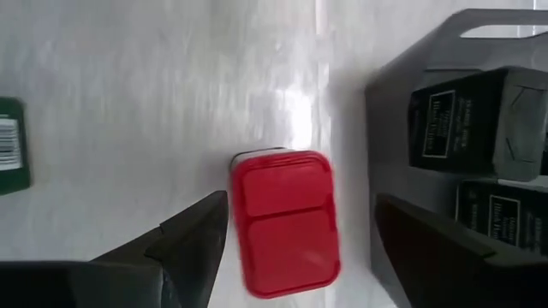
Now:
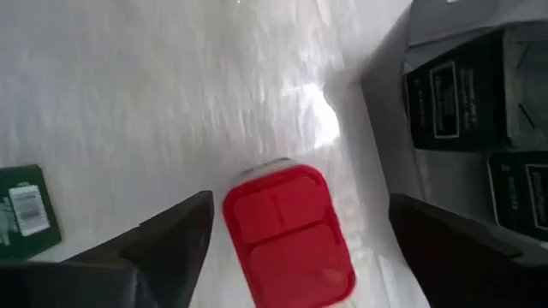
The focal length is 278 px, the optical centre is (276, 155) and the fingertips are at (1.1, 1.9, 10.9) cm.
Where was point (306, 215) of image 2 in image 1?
[309, 199]
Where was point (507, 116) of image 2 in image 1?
[495, 146]
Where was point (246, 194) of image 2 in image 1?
[257, 168]
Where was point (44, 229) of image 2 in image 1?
[14, 169]
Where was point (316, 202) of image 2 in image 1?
[320, 188]
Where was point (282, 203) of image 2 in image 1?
[290, 183]
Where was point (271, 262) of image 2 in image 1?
[268, 238]
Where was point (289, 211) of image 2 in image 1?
[294, 192]
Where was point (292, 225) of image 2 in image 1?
[294, 207]
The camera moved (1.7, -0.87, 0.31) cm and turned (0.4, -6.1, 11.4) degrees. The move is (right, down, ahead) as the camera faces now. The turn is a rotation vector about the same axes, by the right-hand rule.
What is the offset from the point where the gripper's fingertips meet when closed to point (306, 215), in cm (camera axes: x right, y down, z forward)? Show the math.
In image 1: (309, 199)
Lens distortion: small
Without the rotation = (309, 199) rotated by (-0.4, 6.1, -11.4) degrees = (348, 191)
Shift in x = 348 - 306 = 42 px
Pixels from centre = 348 - 276 = 72 px
Depth = (focal length × move right - pixels from centre × move ahead) / shift = (278 × 1.7 - 72 × 0.31) / 42 = (472.6 - 22.32) / 42 = 450.28 / 42 = 10.7 cm
Right of the camera = (x - centre x) × depth / focal length = (306 - 276) × 10.7 / 278 = 1.2 cm
Down from the camera = (y - centre y) × depth / focal length = (215 - 155) × 10.7 / 278 = 2.3 cm
Offset = (right, down, depth) - fingertips = (1.2, 2.3, 10.7) - (1.1, 1.9, 10.9) = (0.1, 0.4, -0.2) cm
If I closed now, would that point be between the fingertips? yes
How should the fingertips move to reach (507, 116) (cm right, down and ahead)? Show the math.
In image 1: (495, 146)
Lens distortion: small
Without the rotation = (495, 146) rotated by (-0.4, 6.1, -11.4) degrees = (540, 97)
Shift in x = 540 - 507 = 33 px
Pixels from centre = 540 - 276 = 264 px
Depth = (focal length × move right - pixels from centre × move ahead) / shift = (278 × 1.7 - 264 × 0.31) / 33 = (472.6 - 81.84) / 33 = 390.76 / 33 = 11.8 cm
Right of the camera = (x - centre x) × depth / focal length = (507 - 276) × 11.8 / 278 = 9.8 cm
Down from the camera = (y - centre y) × depth / focal length = (116 - 155) × 11.8 / 278 = -1.7 cm
Offset = (right, down, depth) - fingertips = (9.8, -1.7, 11.8) - (1.1, 1.9, 10.9) = (8.7, -3.6, 0.9) cm
If I closed now, would that point be between the fingertips? no
